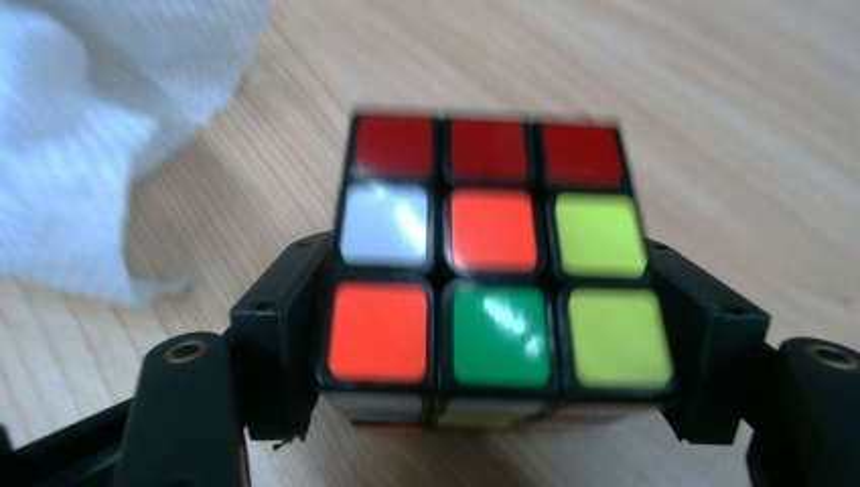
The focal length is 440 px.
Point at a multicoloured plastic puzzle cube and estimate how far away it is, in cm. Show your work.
Pixel: (493, 331)
Edges: (333, 269), (647, 275)
Size in pixels = √((647 − 333)² + (275 − 269)²) = 314 px
True size ≈ 4.7 cm
Depth = focal length × true size / size in pixels = 440 × 4.7 / 314 = 6.6 cm
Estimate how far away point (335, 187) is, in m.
0.148
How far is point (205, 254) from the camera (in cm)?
13.5
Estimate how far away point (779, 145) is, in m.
0.163
